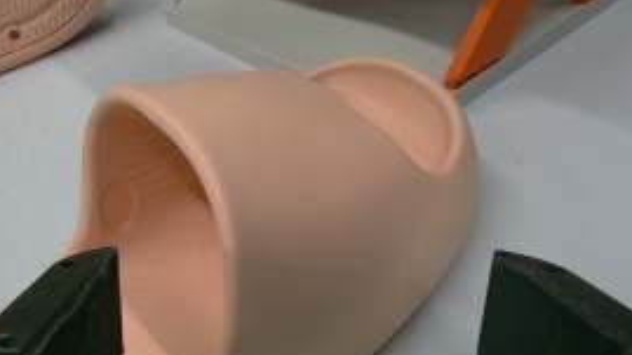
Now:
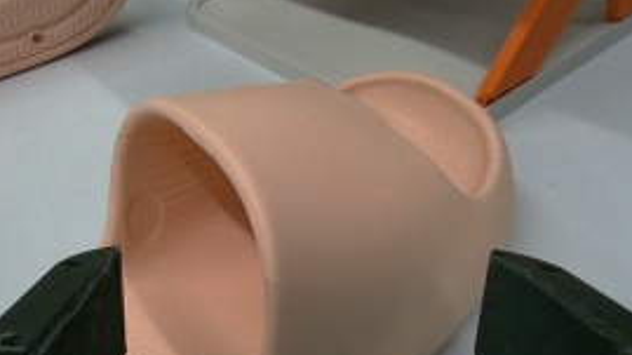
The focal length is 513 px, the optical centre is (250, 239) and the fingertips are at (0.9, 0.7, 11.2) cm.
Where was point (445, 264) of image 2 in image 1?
[407, 239]
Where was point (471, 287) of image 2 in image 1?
[436, 262]
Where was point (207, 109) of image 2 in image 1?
[170, 96]
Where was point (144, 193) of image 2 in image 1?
[116, 182]
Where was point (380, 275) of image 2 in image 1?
[342, 251]
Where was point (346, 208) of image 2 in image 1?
[306, 188]
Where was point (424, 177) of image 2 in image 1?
[386, 157]
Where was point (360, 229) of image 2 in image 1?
[320, 207]
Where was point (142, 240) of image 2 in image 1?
[116, 229]
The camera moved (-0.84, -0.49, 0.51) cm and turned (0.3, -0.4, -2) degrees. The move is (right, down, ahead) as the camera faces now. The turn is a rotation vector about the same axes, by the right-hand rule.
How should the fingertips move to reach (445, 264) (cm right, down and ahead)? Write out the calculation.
Match in image 1: (407, 239)
Lens distortion: small
Without the rotation = (407, 239) rotated by (-0.3, 0.4, 2) degrees = (411, 247)
Parallax in x = 411 - 445 = -34 px
Pixels from centre = 411 - 250 = 161 px
Depth = (focal length × move right - pixels from centre × move ahead) / parallax = (513 × (-0.84) - 161 × 0.51) / (-34) = (-430.92 - 82.11) / (-34) = -513.03 / (-34) = 15.1 cm
Right of the camera = (x - centre x) × depth / focal length = (445 - 250) × 15.1 / 513 = 5.7 cm
Down from the camera = (y - centre y) × depth / focal length = (264 - 239) × 15.1 / 513 = 0.7 cm
Offset = (right, down, depth) - fingertips = (5.7, 0.7, 15.1) - (0.9, 0.7, 11.2) = (4.8, 0.0, 3.9) cm
If I closed now, would that point be between the fingertips? no
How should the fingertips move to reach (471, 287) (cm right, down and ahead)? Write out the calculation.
Match in image 1: (436, 262)
Lens distortion: small
Without the rotation = (436, 262) rotated by (-0.3, 0.4, 2) degrees = (439, 271)
Parallax in x = 439 - 471 = -32 px
Pixels from centre = 439 - 250 = 189 px
Depth = (focal length × move right - pixels from centre × move ahead) / parallax = (513 × (-0.84) - 189 × 0.51) / (-32) = (-430.92 - 96.39) / (-32) = -527.31 / (-32) = 16.5 cm
Right of the camera = (x - centre x) × depth / focal length = (471 - 250) × 16.5 / 513 = 7.1 cm
Down from the camera = (y - centre y) × depth / focal length = (287 - 239) × 16.5 / 513 = 1.5 cm
Offset = (right, down, depth) - fingertips = (7.1, 1.5, 16.5) - (0.9, 0.7, 11.2) = (6.2, 0.8, 5.3) cm
If I closed now, would that point be between the fingertips? no
